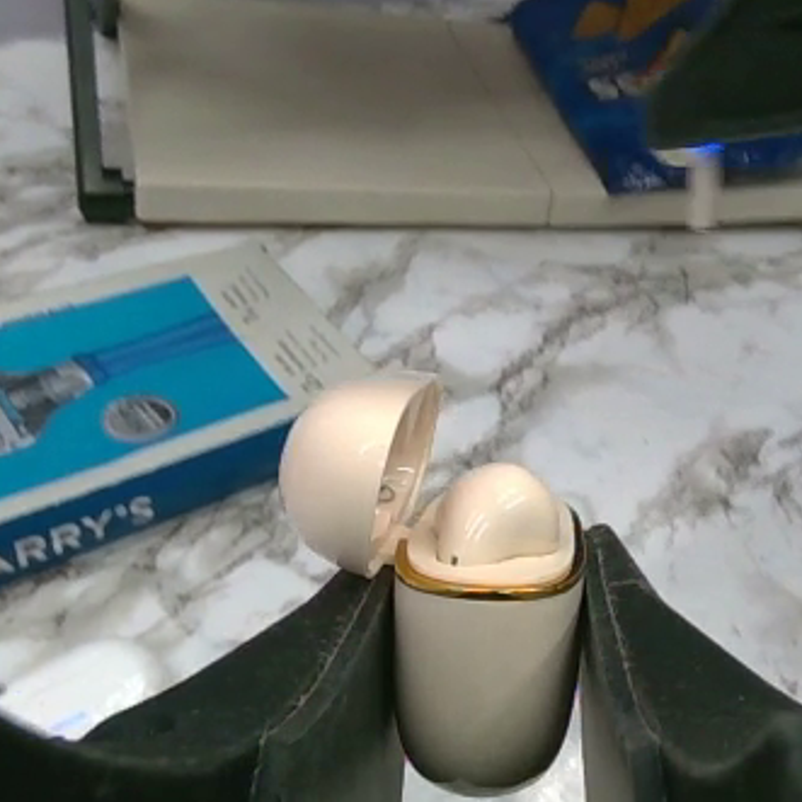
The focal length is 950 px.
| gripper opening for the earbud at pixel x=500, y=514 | 1.5 cm. |
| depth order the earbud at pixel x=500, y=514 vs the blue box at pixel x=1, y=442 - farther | The blue box. |
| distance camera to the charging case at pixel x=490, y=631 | 10.5 cm. |
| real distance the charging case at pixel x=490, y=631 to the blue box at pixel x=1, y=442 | 30.0 cm. |
